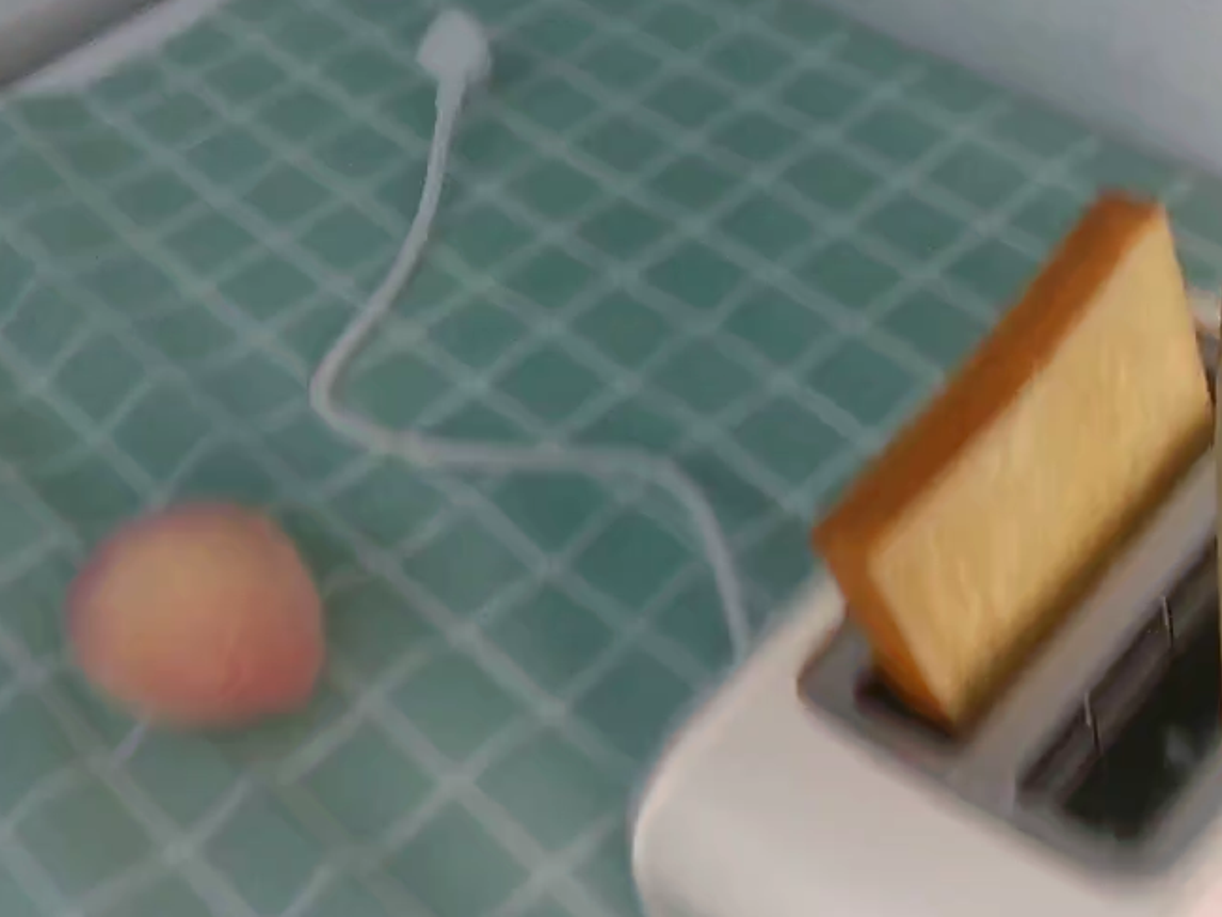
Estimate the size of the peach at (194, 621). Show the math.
Real size ≈ 7.2 cm
Endpoints: (184, 505), (204, 728)
Size in pixels = √((204 − 184)² + (728 − 505)²) = 224 px
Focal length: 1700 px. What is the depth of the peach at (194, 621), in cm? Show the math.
Depth = focal length × real size / size in pixels = 1700 × 7.2 / 224 = 54.6 cm
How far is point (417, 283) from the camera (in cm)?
73.3
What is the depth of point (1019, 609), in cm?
37.5
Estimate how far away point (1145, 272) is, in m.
0.374
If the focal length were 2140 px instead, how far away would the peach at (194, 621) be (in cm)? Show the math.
Depth = focal length × real size / size in pixels = 2140 × 7.2 / 224 = 68.8 cm
